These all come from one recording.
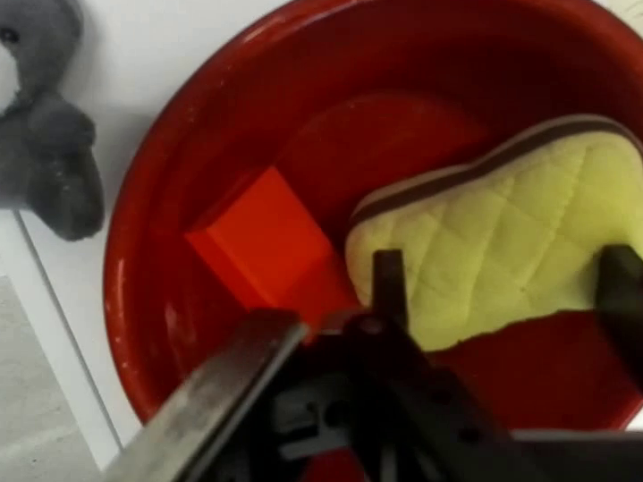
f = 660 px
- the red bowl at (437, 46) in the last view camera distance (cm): 17.6
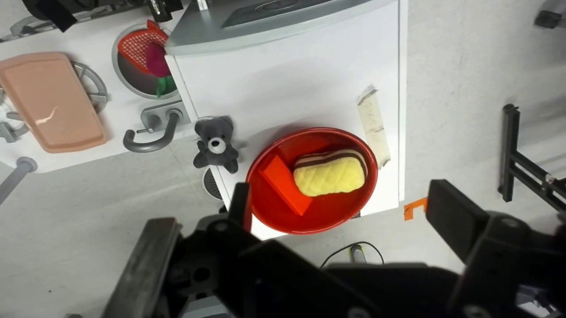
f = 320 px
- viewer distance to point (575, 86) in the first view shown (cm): 17.7
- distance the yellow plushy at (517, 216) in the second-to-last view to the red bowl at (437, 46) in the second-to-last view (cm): 5.3
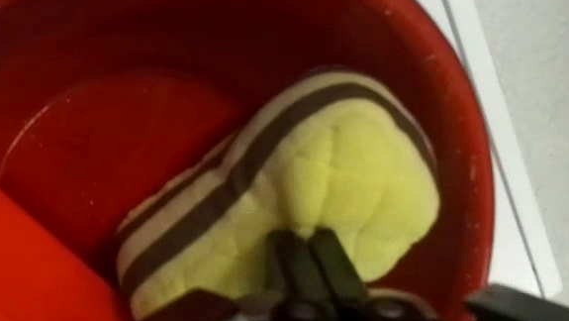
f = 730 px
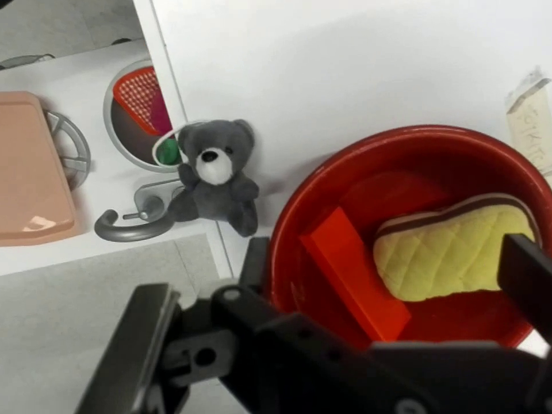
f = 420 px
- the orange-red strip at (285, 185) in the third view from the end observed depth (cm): 40.9
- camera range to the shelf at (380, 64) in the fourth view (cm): 23.9
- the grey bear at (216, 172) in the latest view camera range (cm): 22.1
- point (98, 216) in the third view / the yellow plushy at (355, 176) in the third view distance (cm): 7.9
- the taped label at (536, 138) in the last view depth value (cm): 24.7
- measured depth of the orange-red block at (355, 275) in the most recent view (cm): 24.7
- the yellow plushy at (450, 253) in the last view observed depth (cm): 21.5
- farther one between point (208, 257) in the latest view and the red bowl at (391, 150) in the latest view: point (208, 257) in the latest view
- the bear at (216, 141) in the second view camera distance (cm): 35.6
